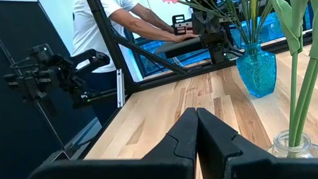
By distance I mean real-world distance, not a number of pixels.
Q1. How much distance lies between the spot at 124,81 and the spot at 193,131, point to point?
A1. Approx. 76 cm

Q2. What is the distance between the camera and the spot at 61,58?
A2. Approx. 83 cm

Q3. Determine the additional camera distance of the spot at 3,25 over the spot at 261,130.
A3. Approx. 184 cm

